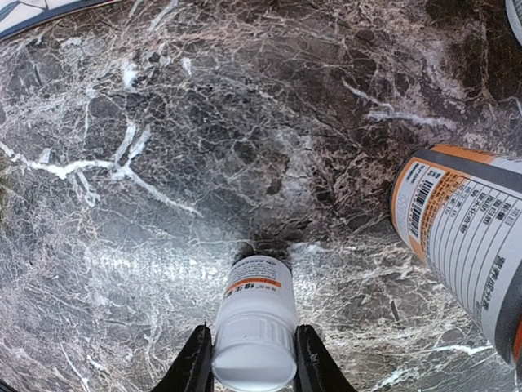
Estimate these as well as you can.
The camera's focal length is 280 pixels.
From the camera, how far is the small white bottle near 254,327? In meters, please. 0.083
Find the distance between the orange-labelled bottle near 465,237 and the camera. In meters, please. 0.059
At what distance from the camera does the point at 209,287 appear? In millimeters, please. 142
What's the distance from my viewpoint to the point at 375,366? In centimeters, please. 14.7
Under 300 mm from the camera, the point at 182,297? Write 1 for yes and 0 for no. 1
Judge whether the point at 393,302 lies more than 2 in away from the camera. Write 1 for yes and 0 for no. 1
